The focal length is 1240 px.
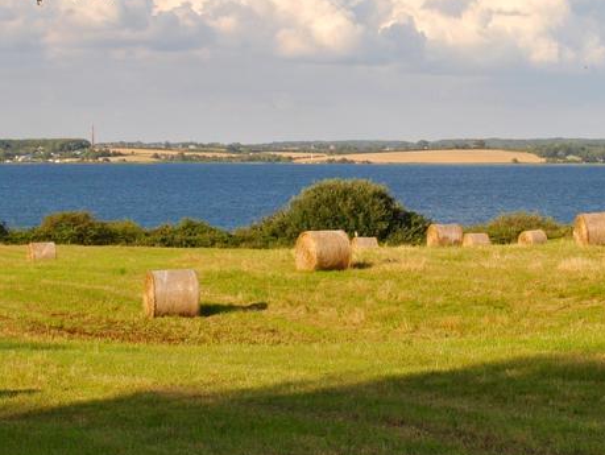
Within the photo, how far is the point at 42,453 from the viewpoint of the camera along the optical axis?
1397 centimetres

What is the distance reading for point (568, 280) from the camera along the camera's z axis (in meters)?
33.1

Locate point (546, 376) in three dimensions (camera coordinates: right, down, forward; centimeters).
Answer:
(396, 243, 2007)

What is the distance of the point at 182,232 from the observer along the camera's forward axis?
73.9 meters

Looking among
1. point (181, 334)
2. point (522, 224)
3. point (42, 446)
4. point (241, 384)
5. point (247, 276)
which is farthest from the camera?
point (522, 224)

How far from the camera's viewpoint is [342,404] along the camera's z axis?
17.6 meters

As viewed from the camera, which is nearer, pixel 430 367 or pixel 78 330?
pixel 430 367

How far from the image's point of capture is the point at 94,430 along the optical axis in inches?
616

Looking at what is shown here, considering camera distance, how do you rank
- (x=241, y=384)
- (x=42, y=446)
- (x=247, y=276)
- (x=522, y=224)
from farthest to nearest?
(x=522, y=224) > (x=247, y=276) > (x=241, y=384) > (x=42, y=446)

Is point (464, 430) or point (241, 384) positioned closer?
point (464, 430)

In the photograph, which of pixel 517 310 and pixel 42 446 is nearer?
pixel 42 446

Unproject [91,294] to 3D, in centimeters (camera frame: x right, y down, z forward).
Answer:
(-589, 188, 3612)

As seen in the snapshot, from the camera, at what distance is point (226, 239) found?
240 feet

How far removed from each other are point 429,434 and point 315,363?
778cm

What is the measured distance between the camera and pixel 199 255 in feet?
159

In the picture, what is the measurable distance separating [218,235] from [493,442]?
5955cm

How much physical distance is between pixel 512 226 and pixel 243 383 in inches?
2160

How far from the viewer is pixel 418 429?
15.5 metres

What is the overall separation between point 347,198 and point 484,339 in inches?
2026

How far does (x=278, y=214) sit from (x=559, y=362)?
58.3 metres

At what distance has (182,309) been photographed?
104 ft

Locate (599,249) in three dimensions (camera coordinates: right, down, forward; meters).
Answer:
(9.62, 0.75, 39.81)

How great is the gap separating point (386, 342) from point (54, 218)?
51.8 meters
